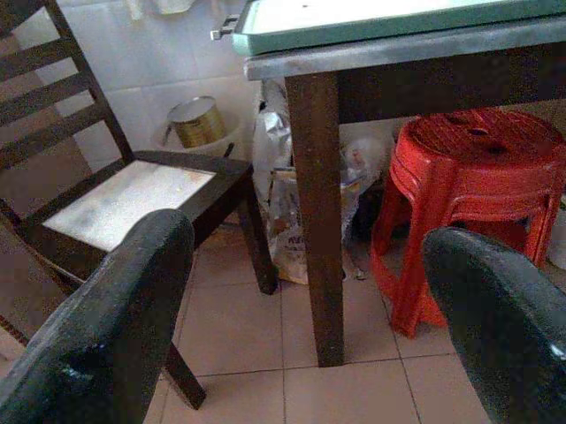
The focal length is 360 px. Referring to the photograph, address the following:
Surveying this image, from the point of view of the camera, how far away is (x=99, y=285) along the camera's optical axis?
0.065 meters

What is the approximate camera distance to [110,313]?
2.39 inches

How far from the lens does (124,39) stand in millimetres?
964

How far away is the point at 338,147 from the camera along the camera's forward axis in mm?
450

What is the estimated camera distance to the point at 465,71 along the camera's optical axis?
395 millimetres

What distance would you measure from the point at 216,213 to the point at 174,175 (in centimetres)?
16.8

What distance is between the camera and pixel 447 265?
9.2 cm

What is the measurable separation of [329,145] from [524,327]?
0.398 metres

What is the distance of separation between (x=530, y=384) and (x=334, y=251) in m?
0.511

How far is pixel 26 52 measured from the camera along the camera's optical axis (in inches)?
29.43

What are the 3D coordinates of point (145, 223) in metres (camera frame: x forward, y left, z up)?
(0.086, 0.034, -0.003)

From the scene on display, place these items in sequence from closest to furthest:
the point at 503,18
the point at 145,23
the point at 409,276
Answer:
the point at 503,18 → the point at 409,276 → the point at 145,23

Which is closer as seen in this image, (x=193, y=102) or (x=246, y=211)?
(x=246, y=211)

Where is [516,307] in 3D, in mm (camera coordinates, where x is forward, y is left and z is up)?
(66, -43, -18)

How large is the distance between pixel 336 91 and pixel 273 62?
3.23 inches

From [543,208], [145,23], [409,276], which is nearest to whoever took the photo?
[543,208]

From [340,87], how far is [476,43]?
0.141m

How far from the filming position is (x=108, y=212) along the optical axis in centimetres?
72.3

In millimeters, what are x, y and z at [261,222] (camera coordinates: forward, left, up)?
(881, 60, -31)

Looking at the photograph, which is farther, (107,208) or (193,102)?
(193,102)

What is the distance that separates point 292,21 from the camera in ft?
1.292

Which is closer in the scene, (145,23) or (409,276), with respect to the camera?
(409,276)

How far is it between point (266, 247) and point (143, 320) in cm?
86.7
